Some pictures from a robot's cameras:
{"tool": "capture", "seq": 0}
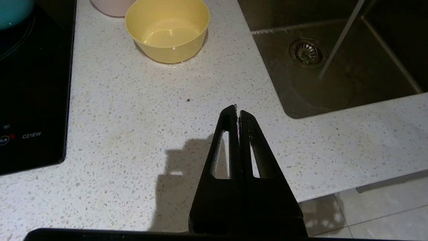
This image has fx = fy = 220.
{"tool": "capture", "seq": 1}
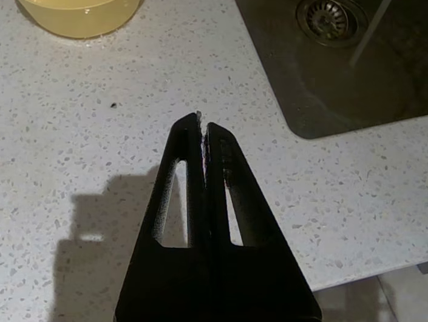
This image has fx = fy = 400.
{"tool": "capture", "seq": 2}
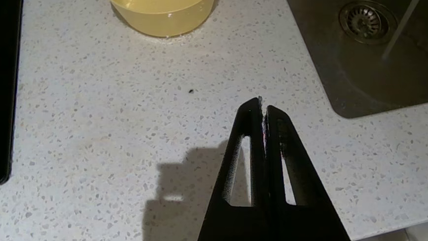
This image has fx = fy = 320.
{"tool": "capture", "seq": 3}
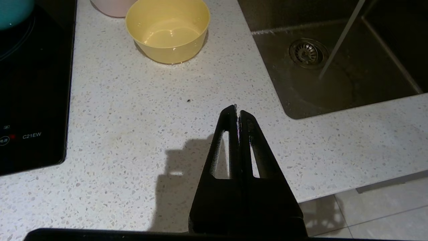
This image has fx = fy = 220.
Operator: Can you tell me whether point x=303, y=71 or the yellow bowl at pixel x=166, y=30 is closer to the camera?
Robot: yellow bowl at pixel x=166, y=30
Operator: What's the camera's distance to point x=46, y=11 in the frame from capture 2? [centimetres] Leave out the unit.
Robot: 34
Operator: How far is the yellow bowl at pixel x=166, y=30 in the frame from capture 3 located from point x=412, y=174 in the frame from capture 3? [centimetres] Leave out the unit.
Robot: 40
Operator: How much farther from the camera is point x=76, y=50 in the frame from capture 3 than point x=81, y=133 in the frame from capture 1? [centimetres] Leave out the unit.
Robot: 5
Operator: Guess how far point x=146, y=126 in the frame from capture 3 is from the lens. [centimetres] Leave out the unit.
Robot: 28
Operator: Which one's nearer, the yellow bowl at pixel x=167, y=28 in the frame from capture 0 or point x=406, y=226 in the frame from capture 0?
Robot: yellow bowl at pixel x=167, y=28 in the frame from capture 0
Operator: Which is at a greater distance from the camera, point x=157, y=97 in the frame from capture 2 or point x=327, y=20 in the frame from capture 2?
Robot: point x=327, y=20 in the frame from capture 2
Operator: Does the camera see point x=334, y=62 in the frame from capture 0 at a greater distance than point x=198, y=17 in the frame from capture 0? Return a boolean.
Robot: true
